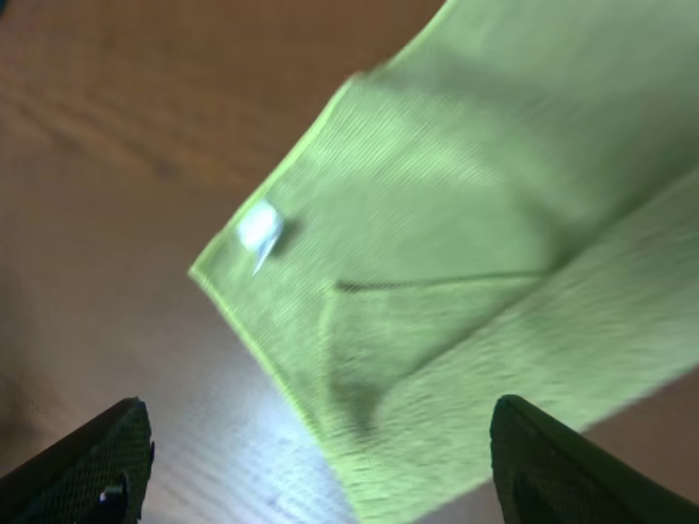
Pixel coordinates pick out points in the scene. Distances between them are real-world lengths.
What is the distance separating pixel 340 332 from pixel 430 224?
0.070m

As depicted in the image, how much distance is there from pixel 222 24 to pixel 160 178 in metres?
0.096

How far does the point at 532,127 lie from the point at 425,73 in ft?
0.185

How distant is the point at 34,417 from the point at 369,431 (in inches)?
9.16

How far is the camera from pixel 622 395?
0.204 meters

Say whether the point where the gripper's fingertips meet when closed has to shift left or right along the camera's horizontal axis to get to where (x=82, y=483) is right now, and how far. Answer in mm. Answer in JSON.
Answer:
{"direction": "left", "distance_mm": 34}

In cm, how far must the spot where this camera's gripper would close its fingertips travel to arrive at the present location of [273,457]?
17.3

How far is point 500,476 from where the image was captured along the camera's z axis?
0.293ft

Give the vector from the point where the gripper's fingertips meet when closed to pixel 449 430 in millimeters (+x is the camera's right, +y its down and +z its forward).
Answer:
(53, 44, 129)

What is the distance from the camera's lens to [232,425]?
0.842ft

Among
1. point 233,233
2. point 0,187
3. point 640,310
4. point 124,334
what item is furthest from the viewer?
point 0,187

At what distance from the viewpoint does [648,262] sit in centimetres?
20.2

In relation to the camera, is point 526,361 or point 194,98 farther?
point 194,98

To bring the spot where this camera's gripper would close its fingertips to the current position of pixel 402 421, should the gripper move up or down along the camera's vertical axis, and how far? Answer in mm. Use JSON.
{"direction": "down", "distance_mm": 42}

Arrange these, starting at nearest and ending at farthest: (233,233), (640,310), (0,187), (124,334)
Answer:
1. (640,310)
2. (233,233)
3. (124,334)
4. (0,187)

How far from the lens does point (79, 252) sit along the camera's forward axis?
0.293m

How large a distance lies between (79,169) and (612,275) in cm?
30.8

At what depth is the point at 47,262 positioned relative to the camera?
0.302 meters

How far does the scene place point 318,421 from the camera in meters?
0.242

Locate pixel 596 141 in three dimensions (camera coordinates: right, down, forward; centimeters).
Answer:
(10.5, -5.2, 20.9)

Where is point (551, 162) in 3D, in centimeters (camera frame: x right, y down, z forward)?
(8.8, -4.4, 21.4)

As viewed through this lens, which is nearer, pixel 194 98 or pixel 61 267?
pixel 194 98

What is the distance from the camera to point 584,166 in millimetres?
210

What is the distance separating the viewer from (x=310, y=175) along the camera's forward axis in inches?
9.75

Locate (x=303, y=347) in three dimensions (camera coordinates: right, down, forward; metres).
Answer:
(-0.024, 0.044, 0.246)

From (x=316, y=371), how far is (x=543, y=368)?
0.350ft
